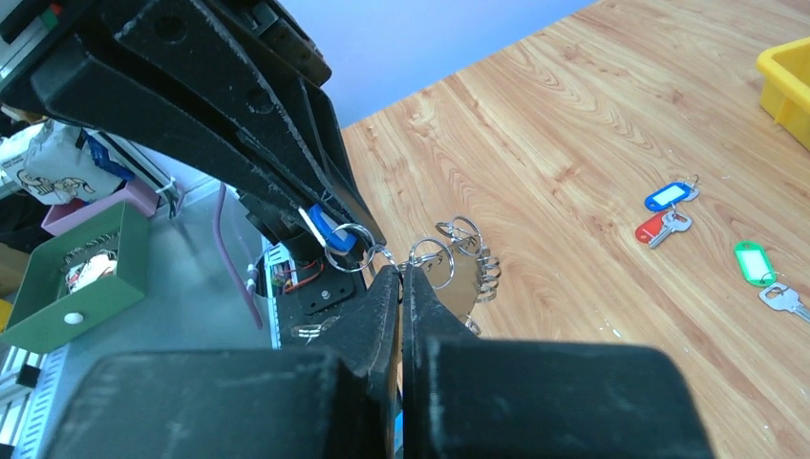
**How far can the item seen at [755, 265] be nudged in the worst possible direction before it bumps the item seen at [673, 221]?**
around 4.2 cm

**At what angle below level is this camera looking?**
around 48°

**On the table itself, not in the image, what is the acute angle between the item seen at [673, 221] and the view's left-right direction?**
around 38°

